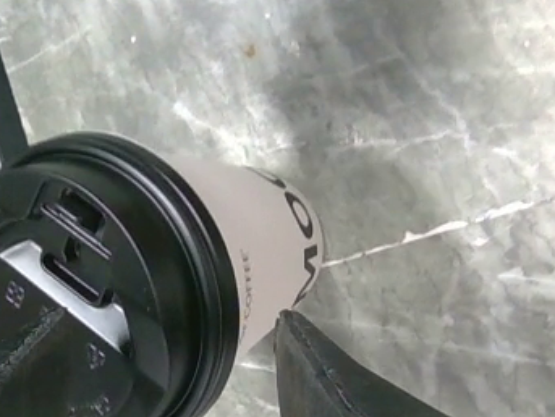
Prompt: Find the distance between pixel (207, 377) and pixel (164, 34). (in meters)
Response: 0.179 metres.

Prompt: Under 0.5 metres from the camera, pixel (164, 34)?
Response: Yes.

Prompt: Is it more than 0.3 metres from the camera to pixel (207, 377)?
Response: No.

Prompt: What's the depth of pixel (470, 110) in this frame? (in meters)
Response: 0.237 metres.

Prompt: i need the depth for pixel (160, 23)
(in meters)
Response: 0.285 metres.

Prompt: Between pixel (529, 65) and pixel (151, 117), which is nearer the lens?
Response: Pixel (529, 65).

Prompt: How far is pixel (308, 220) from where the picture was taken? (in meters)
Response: 0.245 metres.

